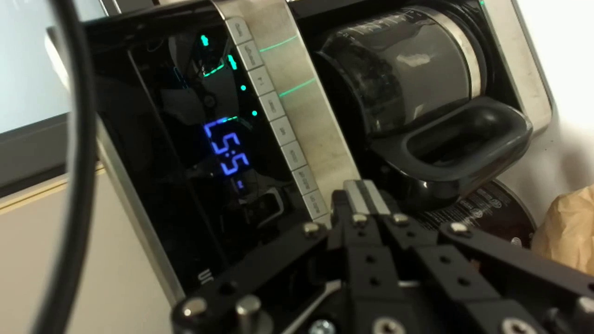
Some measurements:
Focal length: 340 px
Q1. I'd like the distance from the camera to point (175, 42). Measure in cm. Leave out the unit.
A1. 18.7

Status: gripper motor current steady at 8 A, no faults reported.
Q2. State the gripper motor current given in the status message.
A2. 8 A

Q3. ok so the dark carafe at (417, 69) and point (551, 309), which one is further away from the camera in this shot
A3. dark carafe at (417, 69)

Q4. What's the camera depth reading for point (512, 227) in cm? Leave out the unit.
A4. 34.6

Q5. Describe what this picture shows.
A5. A black and silver coffee maker with a lit display and a carafe is seen at a tilt, with a dark gripper in front of it.

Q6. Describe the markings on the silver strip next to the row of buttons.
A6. Thin, bright green lines run across the silver strip.

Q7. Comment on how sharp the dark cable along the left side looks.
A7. The cable is blurry and out of focus.

